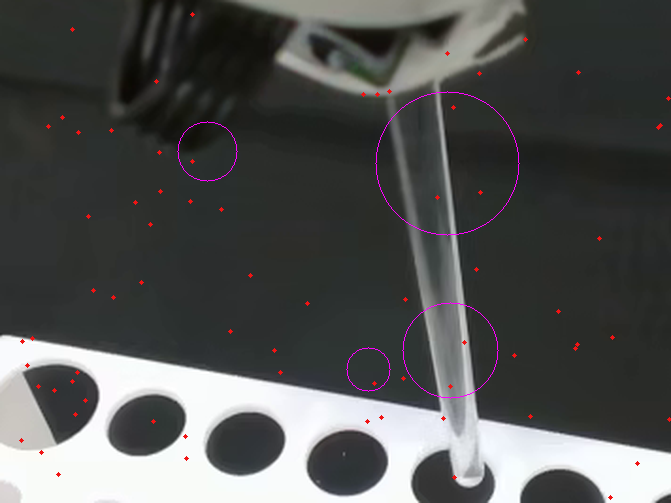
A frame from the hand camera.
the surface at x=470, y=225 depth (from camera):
19.0 inches
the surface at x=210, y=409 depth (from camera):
12.7 inches
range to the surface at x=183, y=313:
18.1 inches
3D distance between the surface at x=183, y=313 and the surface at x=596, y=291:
6.5 inches
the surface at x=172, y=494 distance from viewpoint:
12.0 inches
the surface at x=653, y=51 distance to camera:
21.6 inches
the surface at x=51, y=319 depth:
18.3 inches
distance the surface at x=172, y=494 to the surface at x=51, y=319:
7.0 inches
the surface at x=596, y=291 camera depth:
17.8 inches
